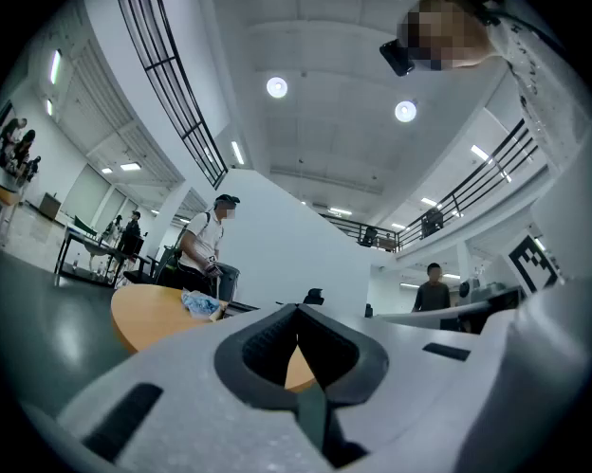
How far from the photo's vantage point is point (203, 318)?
505mm

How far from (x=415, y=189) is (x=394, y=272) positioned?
3.528 m

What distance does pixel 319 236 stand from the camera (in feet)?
9.591

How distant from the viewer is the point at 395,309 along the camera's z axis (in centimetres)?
483.7

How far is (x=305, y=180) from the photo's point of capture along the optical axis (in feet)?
20.804

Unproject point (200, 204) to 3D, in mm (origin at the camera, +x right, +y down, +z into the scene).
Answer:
(-2429, -820, 3213)

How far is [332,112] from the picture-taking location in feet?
11.347

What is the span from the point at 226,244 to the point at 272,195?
151.0 cm

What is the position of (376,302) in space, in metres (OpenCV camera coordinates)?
(3.144, 2.620, 4.915)

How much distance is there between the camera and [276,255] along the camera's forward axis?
8.916ft

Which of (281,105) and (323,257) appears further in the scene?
(281,105)

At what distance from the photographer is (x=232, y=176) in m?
3.532

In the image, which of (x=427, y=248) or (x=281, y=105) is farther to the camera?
(x=281, y=105)

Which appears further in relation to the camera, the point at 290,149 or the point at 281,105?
the point at 290,149

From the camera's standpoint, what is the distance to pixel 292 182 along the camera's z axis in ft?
21.898

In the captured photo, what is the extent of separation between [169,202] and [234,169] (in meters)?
2.083

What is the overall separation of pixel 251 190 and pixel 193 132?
1.868 m
